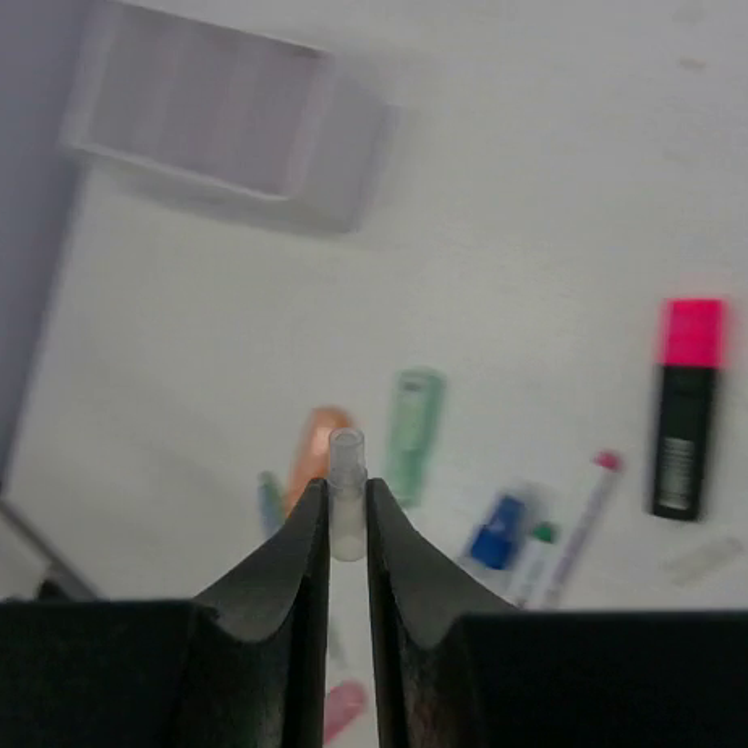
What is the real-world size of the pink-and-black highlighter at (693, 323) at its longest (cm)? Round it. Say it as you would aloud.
Eleven centimetres.
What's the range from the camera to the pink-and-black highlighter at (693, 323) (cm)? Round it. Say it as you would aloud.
Thirty-three centimetres.
